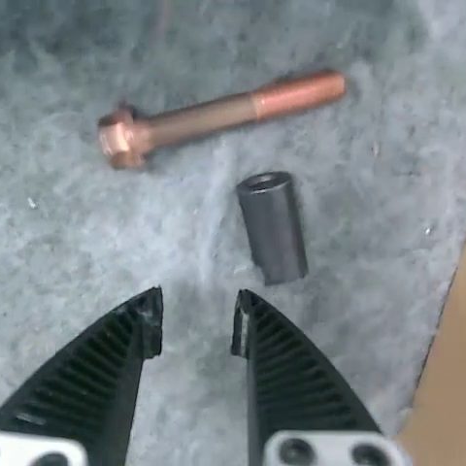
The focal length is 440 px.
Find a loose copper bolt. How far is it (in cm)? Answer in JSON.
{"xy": [215, 116], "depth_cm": 13.3}
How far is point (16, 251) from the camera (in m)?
0.143
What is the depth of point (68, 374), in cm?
9.2
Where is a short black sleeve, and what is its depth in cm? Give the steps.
Position in the image: (273, 226)
Edges: (261, 173), (288, 281)
Size in the image = √((288 - 261)² + (281 - 173)²) = 111 px
True size ≈ 3.9 cm
Depth = focal length × true size / size in the image = 440 × 3.9 / 111 = 15.5 cm
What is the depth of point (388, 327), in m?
0.179
